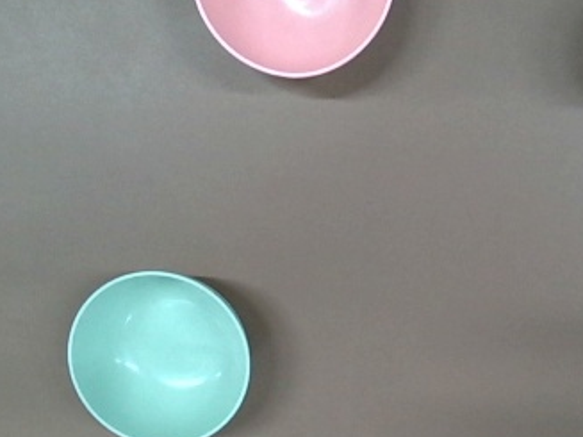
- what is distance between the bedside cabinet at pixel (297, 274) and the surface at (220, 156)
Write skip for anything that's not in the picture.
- skip
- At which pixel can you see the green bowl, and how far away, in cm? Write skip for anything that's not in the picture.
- (159, 359), 56.3 cm
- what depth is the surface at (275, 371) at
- 55.5 cm
